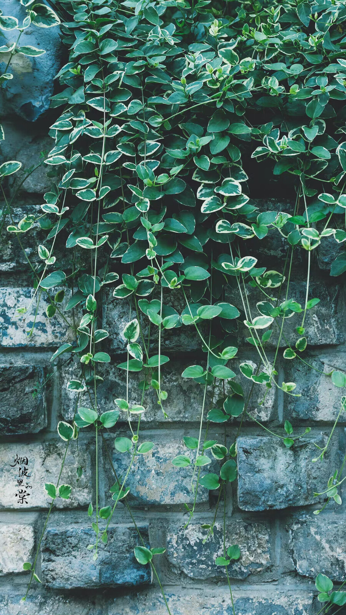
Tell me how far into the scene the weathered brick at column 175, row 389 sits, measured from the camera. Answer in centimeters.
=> 105.8 cm
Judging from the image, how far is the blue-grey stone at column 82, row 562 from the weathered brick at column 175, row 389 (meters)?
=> 0.365 m
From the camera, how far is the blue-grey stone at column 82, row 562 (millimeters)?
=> 1005 mm
